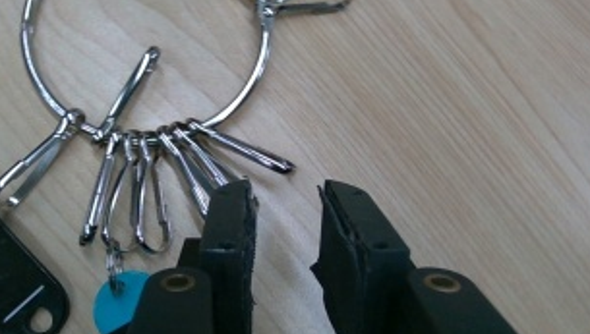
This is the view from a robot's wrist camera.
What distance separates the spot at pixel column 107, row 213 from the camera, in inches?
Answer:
It's roughly 4.9 inches from the lens.
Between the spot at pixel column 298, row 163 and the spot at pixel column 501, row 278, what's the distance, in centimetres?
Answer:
That's roughly 8.0 centimetres.
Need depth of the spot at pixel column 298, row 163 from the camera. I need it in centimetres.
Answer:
It's 14.5 centimetres away.
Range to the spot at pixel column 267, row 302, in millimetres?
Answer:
That's 130 millimetres.
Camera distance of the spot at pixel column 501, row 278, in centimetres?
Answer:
14.9 centimetres.
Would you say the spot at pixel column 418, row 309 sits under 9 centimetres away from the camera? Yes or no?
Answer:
Yes
